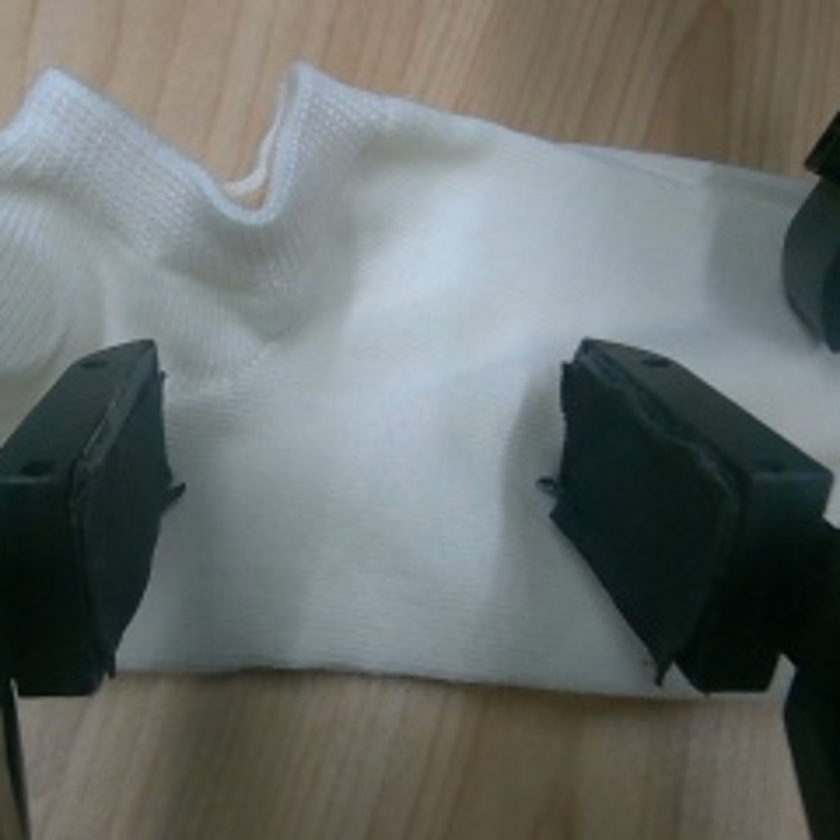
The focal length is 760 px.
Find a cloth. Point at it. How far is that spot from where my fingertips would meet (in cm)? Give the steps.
Where the fingertips would meet: pixel (383, 433), depth ≈ 11.2 cm
Cloth: pixel (369, 288), depth ≈ 10.6 cm
Forward = object depth - fingertip depth = 10.6 - 11.2 = -0.6 cm
Right of the fingertips ≈ -0.2 cm
Down from the fingertips ≈ -2.0 cm
Distance = √(forward² + right² + down²) = √((-0.6)² + (-0.2)² + (-2.0)²) = 2.1 cm
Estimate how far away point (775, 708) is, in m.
0.10
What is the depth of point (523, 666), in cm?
9.5
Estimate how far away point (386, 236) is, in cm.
10.8
